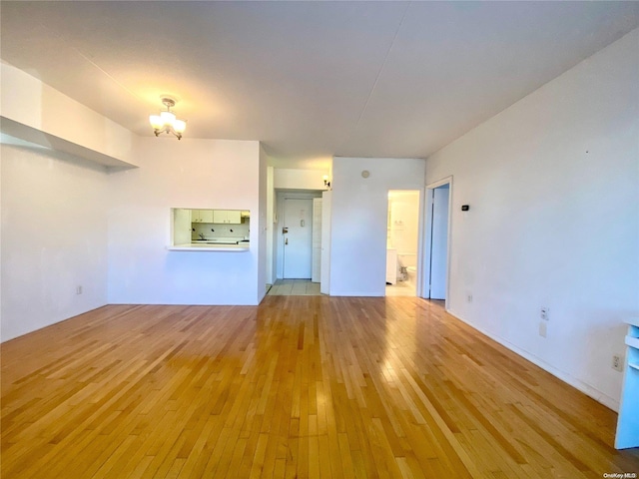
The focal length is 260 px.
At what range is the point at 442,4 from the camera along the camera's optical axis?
1.63 metres

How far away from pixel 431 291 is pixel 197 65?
505cm

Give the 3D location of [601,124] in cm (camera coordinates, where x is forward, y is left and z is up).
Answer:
(200, -217, 89)

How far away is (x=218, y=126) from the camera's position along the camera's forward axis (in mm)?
3668

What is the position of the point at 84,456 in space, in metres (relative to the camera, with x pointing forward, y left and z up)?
(1.41, 1.27, -1.17)

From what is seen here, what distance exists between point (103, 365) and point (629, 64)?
4.82 meters

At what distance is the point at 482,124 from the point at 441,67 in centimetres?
159

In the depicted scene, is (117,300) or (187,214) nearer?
(117,300)

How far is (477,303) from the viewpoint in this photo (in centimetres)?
348

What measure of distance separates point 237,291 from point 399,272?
467 cm

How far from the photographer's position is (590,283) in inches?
80.9

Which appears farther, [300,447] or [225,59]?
[225,59]

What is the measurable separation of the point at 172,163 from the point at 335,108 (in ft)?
9.35

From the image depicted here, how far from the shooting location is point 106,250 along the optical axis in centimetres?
417

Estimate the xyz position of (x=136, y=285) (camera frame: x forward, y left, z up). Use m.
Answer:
(4.27, 3.00, -0.76)

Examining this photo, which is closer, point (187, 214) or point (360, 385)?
point (360, 385)

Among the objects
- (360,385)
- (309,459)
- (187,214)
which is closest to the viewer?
(309,459)

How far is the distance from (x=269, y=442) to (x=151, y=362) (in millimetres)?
1574

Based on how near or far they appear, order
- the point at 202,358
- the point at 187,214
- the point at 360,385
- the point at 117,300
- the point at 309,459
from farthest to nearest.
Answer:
1. the point at 187,214
2. the point at 117,300
3. the point at 202,358
4. the point at 360,385
5. the point at 309,459

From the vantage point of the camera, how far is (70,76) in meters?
2.50

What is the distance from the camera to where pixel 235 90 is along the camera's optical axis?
106 inches

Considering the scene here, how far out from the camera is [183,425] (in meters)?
1.65

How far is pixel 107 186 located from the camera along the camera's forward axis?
4172mm
